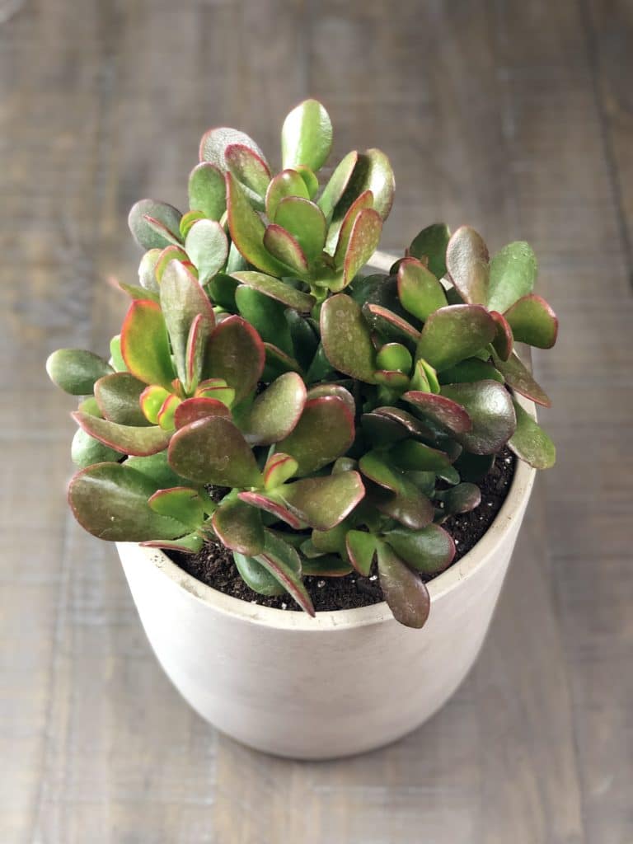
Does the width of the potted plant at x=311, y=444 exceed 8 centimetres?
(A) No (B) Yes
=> (B)
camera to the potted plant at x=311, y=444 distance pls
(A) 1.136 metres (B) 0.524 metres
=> (B)
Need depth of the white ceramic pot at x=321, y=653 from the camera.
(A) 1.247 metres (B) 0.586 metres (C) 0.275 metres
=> (B)
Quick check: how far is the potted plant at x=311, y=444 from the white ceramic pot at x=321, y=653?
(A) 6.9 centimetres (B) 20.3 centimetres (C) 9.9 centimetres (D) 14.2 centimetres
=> (C)
